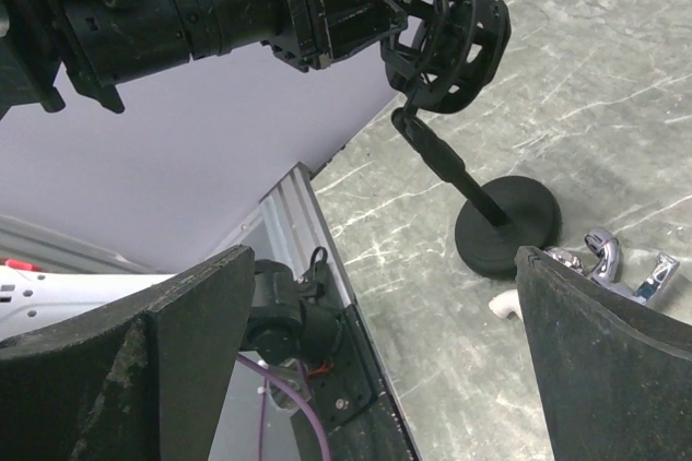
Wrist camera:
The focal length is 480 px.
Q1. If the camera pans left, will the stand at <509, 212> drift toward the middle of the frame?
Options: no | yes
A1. no

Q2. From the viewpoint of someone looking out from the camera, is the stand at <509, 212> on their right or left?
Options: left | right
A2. right

